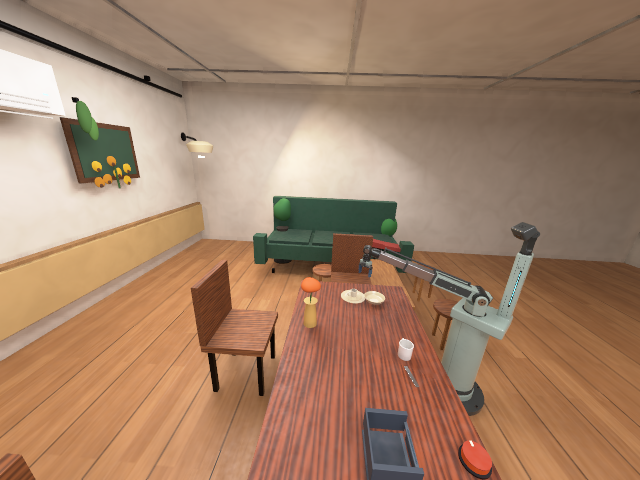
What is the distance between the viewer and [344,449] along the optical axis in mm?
1021

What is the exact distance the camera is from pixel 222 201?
537.8 centimetres

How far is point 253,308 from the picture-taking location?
319.2cm

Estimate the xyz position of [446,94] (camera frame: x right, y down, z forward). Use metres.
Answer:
(2.366, -2.722, 4.449)

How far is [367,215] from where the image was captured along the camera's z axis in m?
4.415

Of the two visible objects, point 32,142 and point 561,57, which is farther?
point 561,57

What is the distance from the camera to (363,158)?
4902mm

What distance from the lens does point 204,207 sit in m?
5.450

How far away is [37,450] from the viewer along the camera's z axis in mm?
1612

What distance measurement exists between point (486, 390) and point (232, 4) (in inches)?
167.06

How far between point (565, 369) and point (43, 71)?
227.67 inches

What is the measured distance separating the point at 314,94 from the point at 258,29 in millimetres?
2100

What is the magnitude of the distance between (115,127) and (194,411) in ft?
11.789

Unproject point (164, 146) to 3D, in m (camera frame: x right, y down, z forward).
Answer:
(-2.793, -1.679, 4.272)

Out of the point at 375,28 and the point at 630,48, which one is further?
the point at 630,48

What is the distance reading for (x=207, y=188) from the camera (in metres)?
5.301

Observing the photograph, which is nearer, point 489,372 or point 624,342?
point 489,372

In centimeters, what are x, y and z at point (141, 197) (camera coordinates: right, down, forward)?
(-286.9, -68.3, 382.3)

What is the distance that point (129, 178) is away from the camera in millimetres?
3408

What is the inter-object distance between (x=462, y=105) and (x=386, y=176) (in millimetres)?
1840

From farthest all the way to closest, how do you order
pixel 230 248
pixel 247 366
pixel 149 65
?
pixel 230 248, pixel 149 65, pixel 247 366

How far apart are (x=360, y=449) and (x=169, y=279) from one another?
150.78 inches

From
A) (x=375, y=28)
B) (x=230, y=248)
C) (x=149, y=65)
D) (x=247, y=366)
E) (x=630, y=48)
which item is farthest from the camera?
(x=230, y=248)
